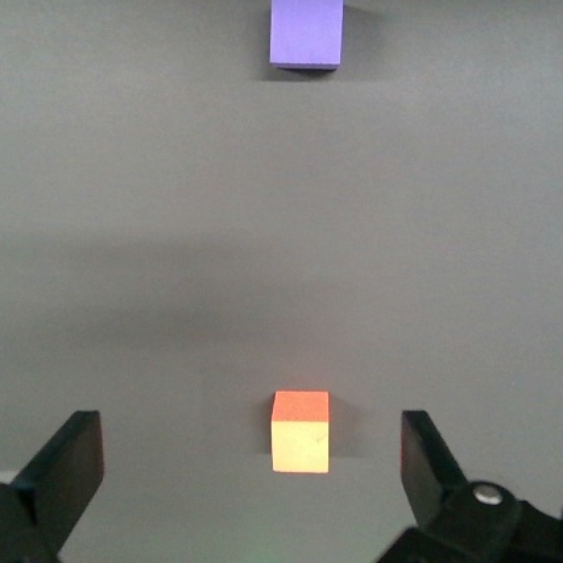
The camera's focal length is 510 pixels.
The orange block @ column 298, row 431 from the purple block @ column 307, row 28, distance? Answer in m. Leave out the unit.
0.393
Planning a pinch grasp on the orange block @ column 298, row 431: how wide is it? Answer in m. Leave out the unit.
0.062
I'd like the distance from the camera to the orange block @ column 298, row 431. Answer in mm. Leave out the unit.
535
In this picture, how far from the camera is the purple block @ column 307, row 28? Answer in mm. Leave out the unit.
434
